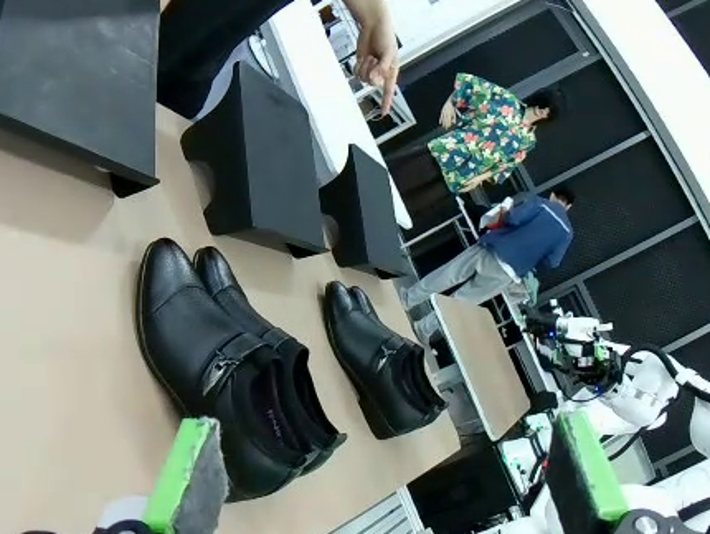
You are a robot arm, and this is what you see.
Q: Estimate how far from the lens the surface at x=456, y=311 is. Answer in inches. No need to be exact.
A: 95 in.
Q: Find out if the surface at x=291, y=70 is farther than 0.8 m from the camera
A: Yep.
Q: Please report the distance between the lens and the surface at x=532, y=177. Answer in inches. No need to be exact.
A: 204 in.
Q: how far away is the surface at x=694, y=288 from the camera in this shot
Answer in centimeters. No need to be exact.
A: 447 cm.
